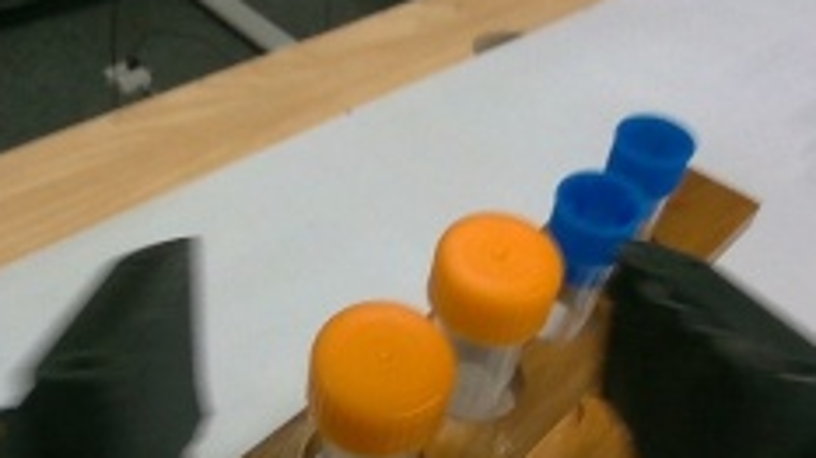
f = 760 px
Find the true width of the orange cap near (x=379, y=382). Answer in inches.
About 0.8 in, judging by the image.
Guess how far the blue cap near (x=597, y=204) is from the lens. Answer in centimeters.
It's 14.4 cm away.
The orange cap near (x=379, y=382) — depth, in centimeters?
10.4 cm.
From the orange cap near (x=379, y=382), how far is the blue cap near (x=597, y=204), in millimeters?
Roughly 66 mm.
